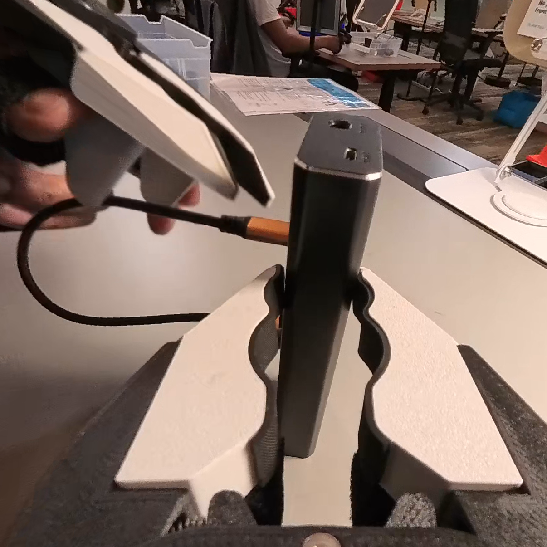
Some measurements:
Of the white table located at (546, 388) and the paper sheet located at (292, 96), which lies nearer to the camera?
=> The white table
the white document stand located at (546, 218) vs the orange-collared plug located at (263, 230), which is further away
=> The white document stand
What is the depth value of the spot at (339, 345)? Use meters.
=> Roughly 0.14 m
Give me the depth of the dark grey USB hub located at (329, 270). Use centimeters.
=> Roughly 12 cm
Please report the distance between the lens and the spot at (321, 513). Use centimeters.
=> Roughly 17 cm
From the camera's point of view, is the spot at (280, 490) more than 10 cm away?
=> Yes
